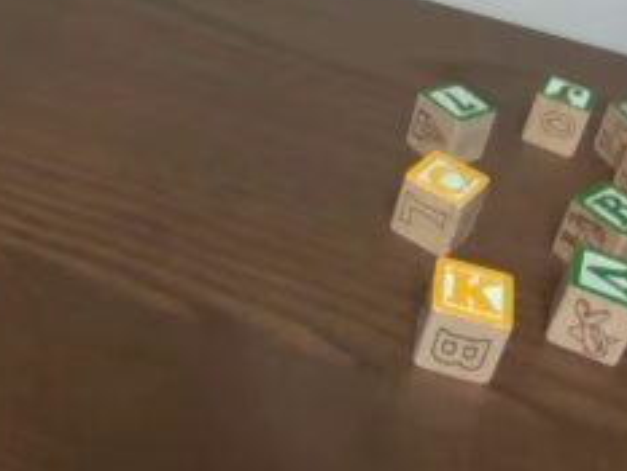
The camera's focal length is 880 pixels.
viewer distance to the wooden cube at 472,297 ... 32 cm
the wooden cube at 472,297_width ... 3 cm
